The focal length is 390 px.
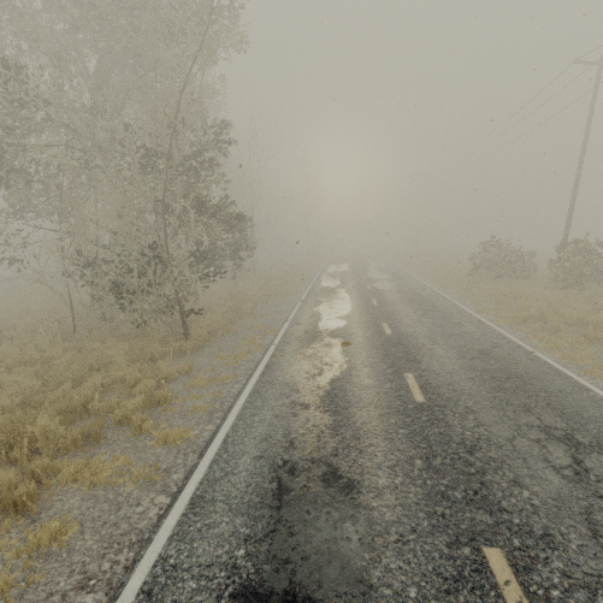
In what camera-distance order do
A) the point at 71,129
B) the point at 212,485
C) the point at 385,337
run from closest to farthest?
the point at 212,485
the point at 385,337
the point at 71,129

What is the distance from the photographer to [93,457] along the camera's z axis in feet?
21.7

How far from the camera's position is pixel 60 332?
13741 mm

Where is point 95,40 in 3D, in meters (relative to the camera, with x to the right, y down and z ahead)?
(-7.68, -9.76, 13.56)

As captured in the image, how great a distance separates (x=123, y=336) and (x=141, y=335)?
1.57m

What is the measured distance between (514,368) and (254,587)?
7769 mm

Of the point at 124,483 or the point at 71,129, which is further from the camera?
the point at 71,129

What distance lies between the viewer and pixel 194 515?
4950 mm

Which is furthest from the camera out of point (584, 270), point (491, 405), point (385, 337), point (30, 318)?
point (584, 270)

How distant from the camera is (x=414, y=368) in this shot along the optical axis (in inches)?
369

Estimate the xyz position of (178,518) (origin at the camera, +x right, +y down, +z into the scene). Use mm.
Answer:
(-1541, 2693, 4934)

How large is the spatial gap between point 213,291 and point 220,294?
2.26ft

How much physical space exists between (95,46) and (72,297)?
49.4 feet

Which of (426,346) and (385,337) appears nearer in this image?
(426,346)

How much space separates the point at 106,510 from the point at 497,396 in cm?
700

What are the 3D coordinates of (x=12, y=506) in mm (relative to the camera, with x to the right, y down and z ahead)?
(-3926, 2763, 5272)

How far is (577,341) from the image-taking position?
39.3 ft

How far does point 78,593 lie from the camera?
13.5 feet

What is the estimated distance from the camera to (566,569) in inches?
156

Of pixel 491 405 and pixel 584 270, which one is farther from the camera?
pixel 584 270

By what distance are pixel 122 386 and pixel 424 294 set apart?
15127mm

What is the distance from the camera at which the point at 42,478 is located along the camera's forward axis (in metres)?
5.93
